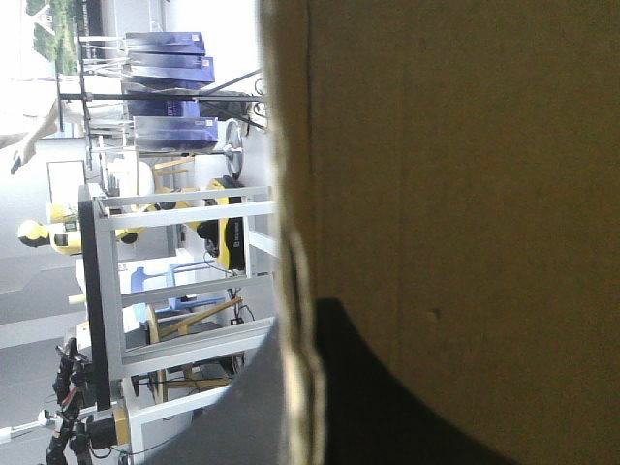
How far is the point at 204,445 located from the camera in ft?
0.20

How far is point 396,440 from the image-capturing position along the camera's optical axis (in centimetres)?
6.2

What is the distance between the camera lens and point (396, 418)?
0.07 meters

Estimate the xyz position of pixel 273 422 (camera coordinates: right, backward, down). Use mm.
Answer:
(-5, -68, 30)

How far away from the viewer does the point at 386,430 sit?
2.56 inches

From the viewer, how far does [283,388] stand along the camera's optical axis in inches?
3.08

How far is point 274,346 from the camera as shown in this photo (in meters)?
0.09

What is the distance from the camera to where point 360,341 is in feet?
0.31

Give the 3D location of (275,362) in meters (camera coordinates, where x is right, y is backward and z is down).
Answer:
(-0.005, -0.086, 0.028)

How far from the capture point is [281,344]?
9.3 centimetres
